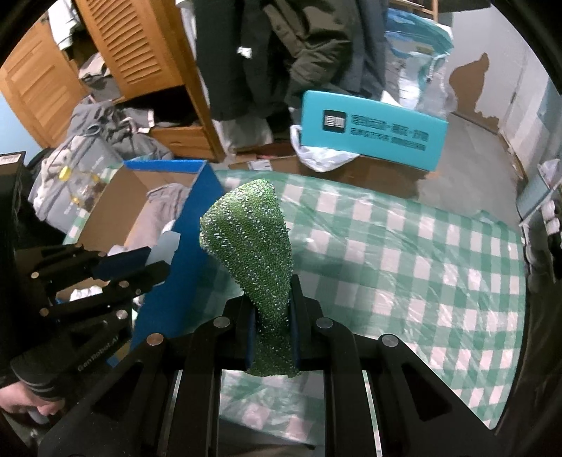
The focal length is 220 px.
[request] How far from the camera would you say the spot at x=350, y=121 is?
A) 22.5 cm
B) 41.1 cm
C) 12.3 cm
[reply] B
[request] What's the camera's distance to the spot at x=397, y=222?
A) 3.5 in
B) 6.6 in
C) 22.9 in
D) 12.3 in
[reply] D
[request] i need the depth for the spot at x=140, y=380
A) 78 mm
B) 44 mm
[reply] B
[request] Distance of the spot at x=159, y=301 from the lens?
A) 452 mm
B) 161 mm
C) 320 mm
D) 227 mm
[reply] D
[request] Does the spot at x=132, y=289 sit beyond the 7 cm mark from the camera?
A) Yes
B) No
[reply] A
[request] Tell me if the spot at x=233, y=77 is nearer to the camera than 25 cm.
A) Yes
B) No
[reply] B
